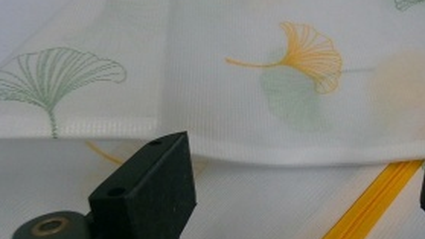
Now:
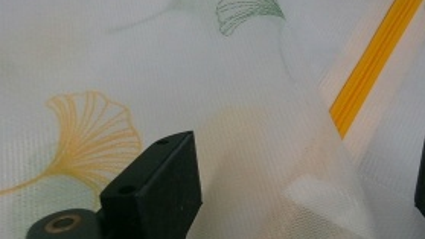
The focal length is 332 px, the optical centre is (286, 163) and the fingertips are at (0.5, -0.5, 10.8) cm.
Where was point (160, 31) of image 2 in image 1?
[353, 0]
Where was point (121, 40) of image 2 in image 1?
[325, 0]
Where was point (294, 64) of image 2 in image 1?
out of view
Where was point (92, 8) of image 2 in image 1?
out of view
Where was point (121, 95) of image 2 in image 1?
[326, 31]
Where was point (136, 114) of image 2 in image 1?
[336, 45]
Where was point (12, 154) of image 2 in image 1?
[258, 47]
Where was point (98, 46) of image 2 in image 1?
[309, 0]
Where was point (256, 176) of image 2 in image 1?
[424, 92]
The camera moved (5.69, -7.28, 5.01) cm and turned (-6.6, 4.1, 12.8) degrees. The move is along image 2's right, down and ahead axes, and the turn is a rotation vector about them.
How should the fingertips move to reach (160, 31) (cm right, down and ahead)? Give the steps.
Same point in image 1: (353, 0)
Lens distortion: small
Corrected for the turn = (353, 0) rotated by (6.6, -4.1, -12.8) degrees = (288, -58)
Disparity in x = 288 - 160 = 128 px
Pixels from centre = 288 - 286 = 2 px
Depth = (focal length × move right - pixels from centre × move ahead) / disparity = (332 × 5.69 - 2 × 5.01) / 128 = (1889.08 - 10.02) / 128 = 1879.06 / 128 = 14.7 cm
Right of the camera = (x - centre x) × depth / focal length = (160 - 286) × 14.7 / 332 = -5.6 cm
Down from the camera = (y - centre y) × depth / focal length = (31 - 163) × 14.7 / 332 = -5.8 cm
From the fingertips = (right, down, depth) - fingertips = (-5.6, -5.8, 14.7) - (0.5, -0.5, 10.8) = (-6.1, -5.3, 3.9) cm
Between the fingers? no
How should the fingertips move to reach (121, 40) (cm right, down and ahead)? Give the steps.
Same point in image 1: (325, 0)
Lens distortion: small
Corrected for the turn = (325, 0) rotated by (6.6, -4.1, -12.8) degrees = (259, -52)
Disparity in x = 259 - 121 = 138 px
Pixels from centre = 259 - 286 = -27 px
Depth = (focal length × move right - pixels from centre × move ahead) / disparity = (332 × 5.69 - (-27) × 5.01) / 138 = (1889.08 - (-135.27)) / 138 = 2024.35 / 138 = 14.7 cm
Right of the camera = (x - centre x) × depth / focal length = (121 - 286) × 14.7 / 332 = -7.3 cm
Down from the camera = (y - centre y) × depth / focal length = (40 - 163) × 14.7 / 332 = -5.4 cm
From the fingertips = (right, down, depth) - fingertips = (-7.3, -5.4, 14.7) - (0.5, -0.5, 10.8) = (-7.8, -4.9, 3.9) cm
Between the fingers? no
